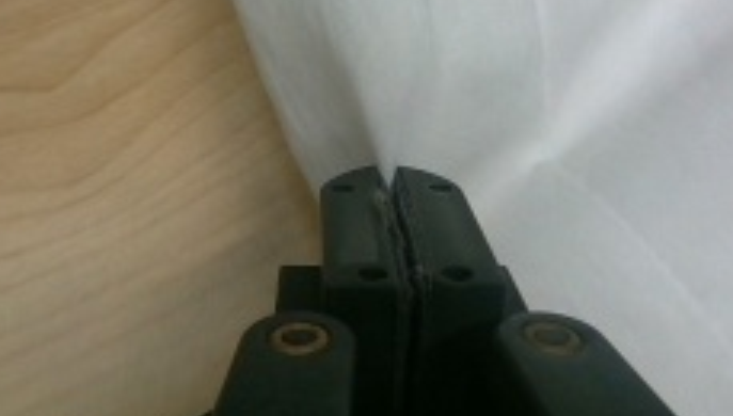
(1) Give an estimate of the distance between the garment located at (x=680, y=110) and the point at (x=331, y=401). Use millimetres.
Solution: 132 millimetres
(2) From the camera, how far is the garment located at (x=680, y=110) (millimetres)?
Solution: 165 millimetres
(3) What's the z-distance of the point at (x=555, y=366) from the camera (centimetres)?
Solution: 7.1 centimetres
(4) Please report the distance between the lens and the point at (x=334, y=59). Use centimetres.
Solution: 15.1 centimetres
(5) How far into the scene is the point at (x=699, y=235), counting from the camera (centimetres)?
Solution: 14.7 centimetres
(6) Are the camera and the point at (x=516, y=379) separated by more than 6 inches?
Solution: no
